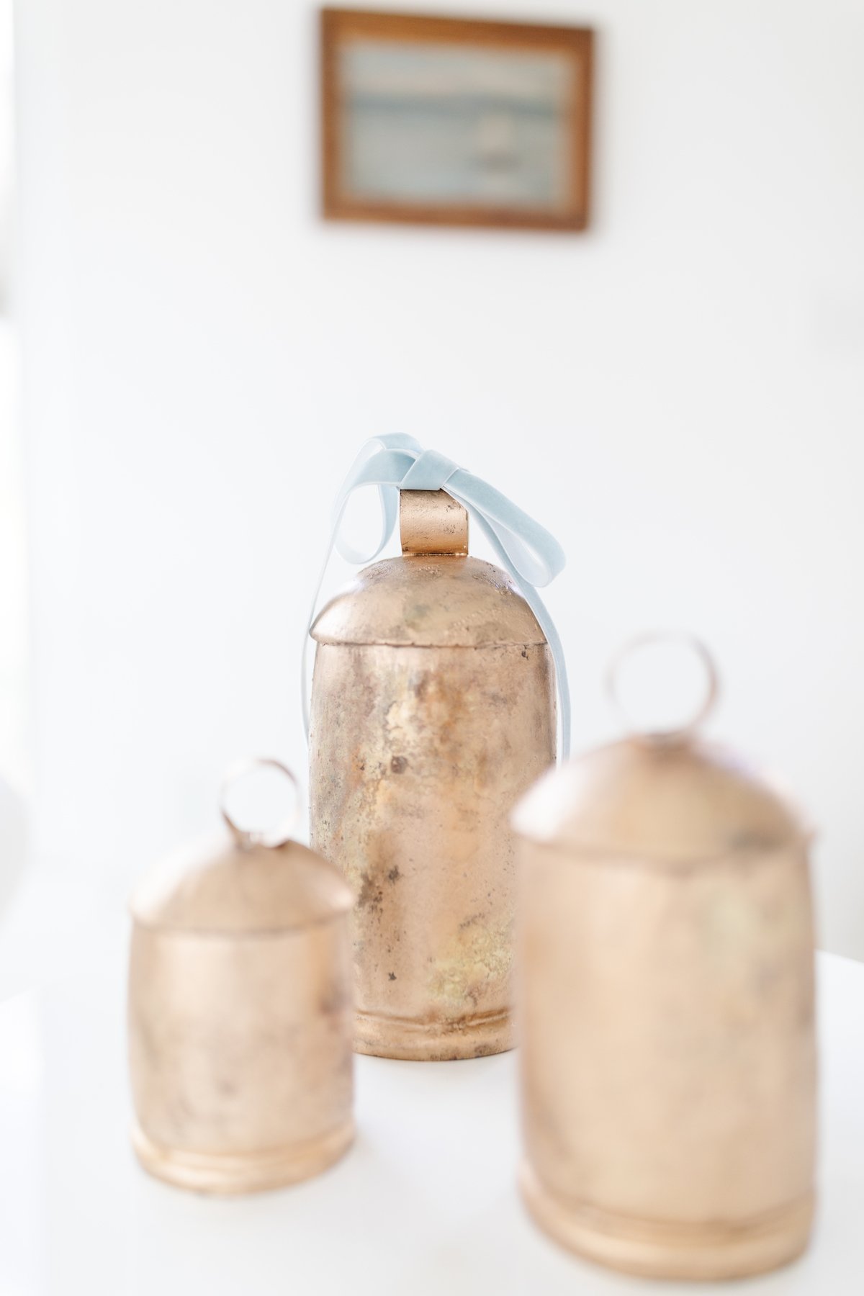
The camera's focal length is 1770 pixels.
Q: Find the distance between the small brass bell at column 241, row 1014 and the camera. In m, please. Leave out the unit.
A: 0.605
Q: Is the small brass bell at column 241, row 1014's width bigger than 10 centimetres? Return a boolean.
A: False
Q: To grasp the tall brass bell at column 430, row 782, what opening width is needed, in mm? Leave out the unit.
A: 96
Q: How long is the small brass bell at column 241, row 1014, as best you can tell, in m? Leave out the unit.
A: 0.147
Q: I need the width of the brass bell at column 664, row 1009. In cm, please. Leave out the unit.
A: 9.2
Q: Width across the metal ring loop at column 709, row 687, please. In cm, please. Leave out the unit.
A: 3.6
